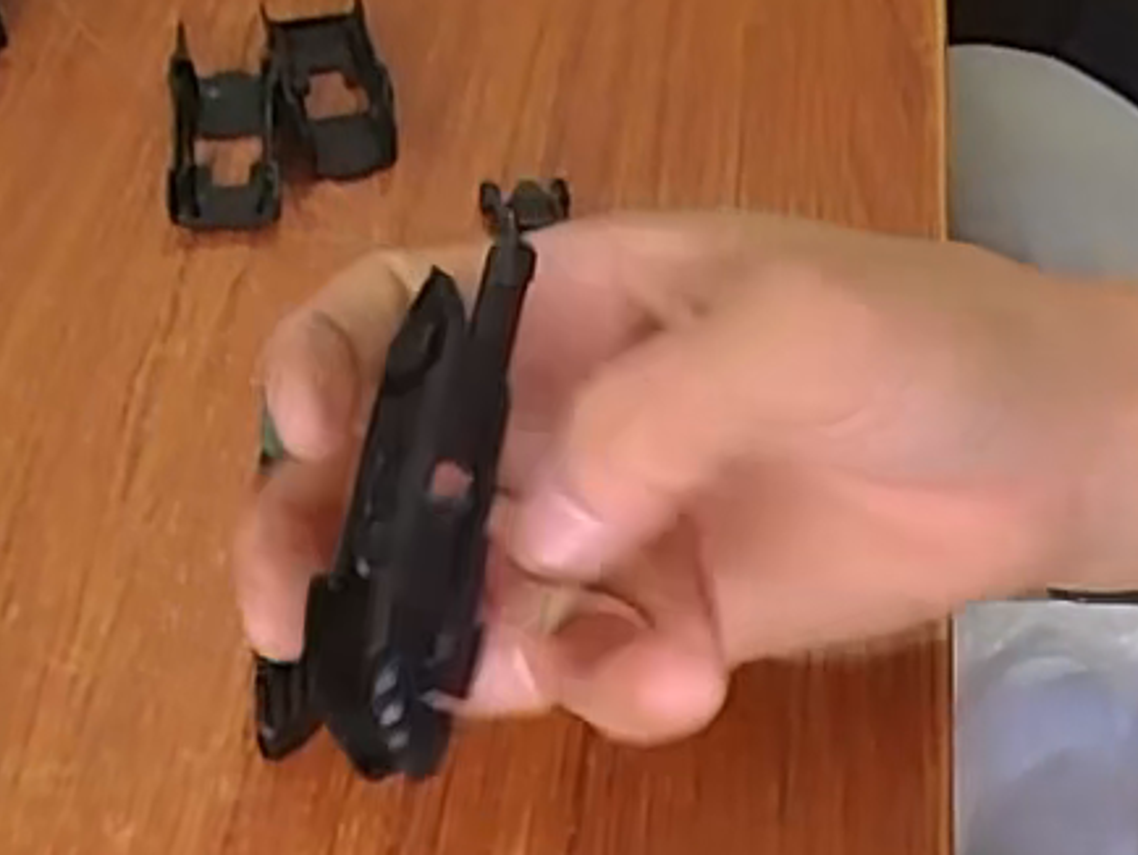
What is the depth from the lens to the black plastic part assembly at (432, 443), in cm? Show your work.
Edges: (561, 177), (354, 767)
True size across the line of sight ≈ 8.2 cm
Size in pixels = sqrt((561 - 354)^2 + (767 - 177)^2) = 625 px
Focal length ≈ 1520 px
Depth = focal length * true size / size in pixels = 1520 * 8.2 / 625 = 19.9 cm
